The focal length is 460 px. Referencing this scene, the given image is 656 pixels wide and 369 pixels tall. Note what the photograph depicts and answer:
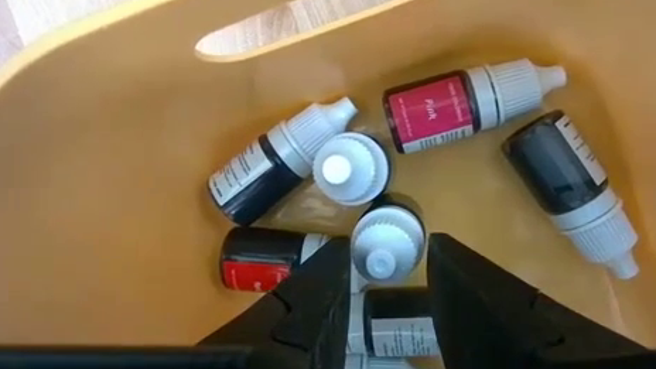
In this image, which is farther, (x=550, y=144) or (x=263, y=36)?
(x=263, y=36)

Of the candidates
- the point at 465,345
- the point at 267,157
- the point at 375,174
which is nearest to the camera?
the point at 465,345

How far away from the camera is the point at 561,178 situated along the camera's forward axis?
0.11m

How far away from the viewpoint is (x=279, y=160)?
13.0 cm

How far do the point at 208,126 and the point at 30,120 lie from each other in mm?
46

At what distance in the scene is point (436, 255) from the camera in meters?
0.10

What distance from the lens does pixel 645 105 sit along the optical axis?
9.6cm

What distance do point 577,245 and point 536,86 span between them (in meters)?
0.04

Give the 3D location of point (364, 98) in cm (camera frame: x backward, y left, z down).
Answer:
(-13.5, -1.1, -2.6)

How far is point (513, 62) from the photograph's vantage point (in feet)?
0.39

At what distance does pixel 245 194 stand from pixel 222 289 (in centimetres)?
3.3

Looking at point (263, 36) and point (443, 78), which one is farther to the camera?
point (263, 36)

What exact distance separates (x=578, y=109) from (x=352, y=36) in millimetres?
68

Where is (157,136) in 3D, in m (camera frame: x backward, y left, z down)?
(-0.116, 0.042, -0.012)

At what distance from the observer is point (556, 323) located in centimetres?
6.3

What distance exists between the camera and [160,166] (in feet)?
0.41

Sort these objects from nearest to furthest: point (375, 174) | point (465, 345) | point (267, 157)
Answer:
1. point (465, 345)
2. point (375, 174)
3. point (267, 157)

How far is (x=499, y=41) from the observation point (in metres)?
0.12

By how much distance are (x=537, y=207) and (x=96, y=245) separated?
117 mm

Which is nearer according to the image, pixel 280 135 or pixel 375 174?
pixel 375 174

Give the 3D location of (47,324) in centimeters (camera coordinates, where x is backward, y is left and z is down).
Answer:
(-9.4, 5.6, 2.8)

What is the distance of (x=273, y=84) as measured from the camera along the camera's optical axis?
0.382 ft

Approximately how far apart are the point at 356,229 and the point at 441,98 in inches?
1.66
